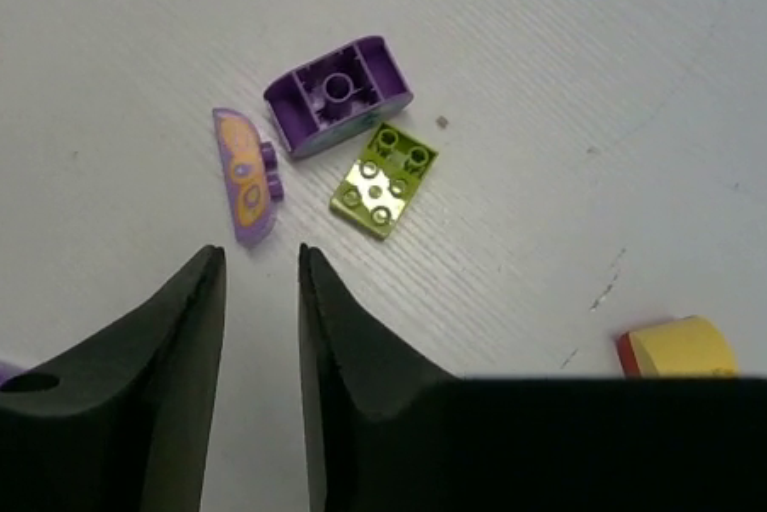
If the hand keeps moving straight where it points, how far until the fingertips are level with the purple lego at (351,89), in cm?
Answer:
14.0 cm.
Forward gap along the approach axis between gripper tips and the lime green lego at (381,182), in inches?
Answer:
4.6 in.
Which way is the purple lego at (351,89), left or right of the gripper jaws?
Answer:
Right.
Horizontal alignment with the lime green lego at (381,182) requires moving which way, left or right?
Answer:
Right.
